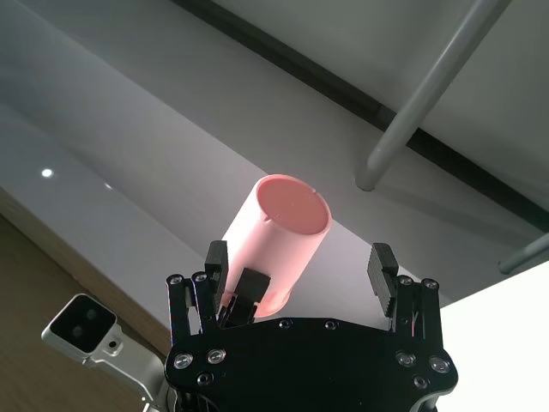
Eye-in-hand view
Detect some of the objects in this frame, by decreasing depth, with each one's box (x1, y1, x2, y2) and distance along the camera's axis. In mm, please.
- grey metal pole: [498, 233, 549, 275], 698 mm
- grey metal pole: [355, 0, 511, 191], 467 mm

